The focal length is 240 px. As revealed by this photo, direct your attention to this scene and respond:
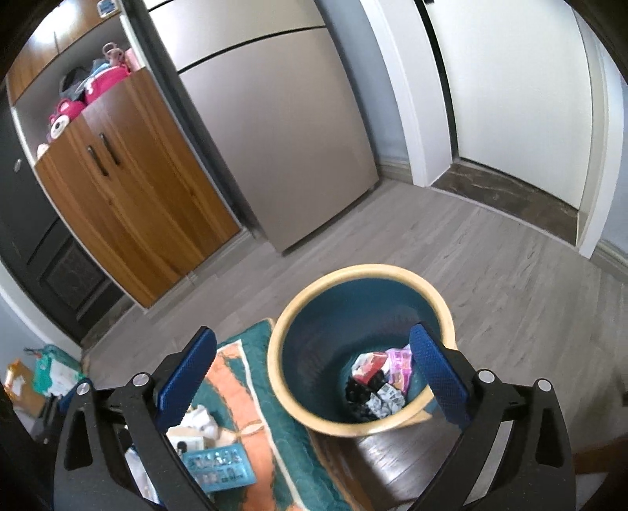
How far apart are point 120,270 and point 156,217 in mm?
283

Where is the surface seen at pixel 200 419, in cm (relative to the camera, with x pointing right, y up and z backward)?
(-17.1, -23.9, -27.3)

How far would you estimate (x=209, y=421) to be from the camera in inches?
10.67

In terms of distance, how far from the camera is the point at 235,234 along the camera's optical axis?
102.3cm

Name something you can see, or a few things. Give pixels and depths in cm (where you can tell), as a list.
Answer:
- white tissue (200, 422): 27.0 cm
- light-blue packet (218, 467)
- mat (251, 393): 31.6 cm
- bin (274, 346): 33.5 cm

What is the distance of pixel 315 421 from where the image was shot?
0.23 m

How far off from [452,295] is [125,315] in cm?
164.0

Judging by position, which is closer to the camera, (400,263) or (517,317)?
(517,317)

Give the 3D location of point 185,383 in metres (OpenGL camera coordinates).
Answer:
(-0.049, -0.047, -0.073)

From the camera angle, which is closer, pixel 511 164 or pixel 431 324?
pixel 431 324

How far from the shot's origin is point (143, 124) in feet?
1.97

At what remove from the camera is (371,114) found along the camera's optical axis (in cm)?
87.6

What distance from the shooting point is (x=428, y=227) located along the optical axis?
762 mm

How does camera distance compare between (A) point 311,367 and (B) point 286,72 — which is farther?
(B) point 286,72

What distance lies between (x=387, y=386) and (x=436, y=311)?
207 millimetres

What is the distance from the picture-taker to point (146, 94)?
1.813 feet

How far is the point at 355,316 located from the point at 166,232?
80.3 cm

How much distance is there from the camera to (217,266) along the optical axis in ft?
3.36
